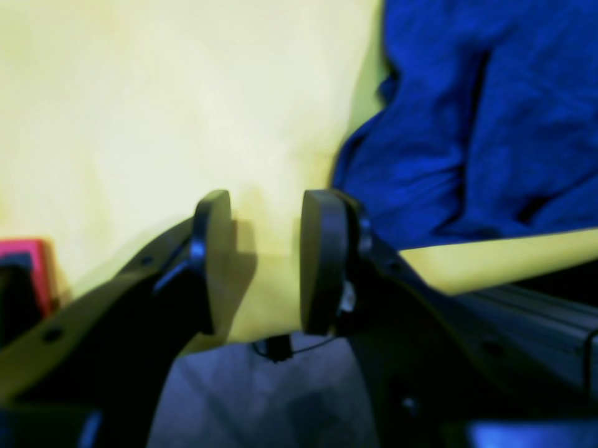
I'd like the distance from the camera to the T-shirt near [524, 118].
About 20.4 cm
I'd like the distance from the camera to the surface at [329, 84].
About 15.8 cm
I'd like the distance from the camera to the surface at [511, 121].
About 20.1 cm
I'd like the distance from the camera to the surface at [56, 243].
About 12.5 cm
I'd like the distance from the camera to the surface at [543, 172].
About 21.8 cm
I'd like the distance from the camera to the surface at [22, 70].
About 11.3 cm
